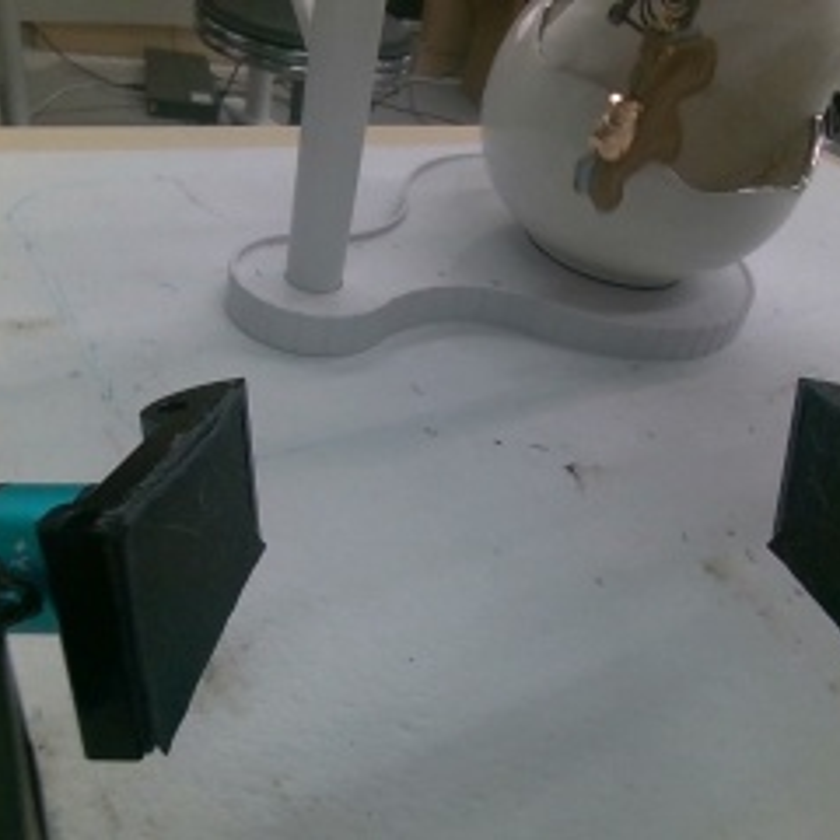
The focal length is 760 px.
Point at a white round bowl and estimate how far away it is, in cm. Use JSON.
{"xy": [638, 194], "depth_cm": 27.1}
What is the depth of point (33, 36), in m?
2.100
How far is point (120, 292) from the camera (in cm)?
26.4
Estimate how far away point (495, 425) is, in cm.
25.3
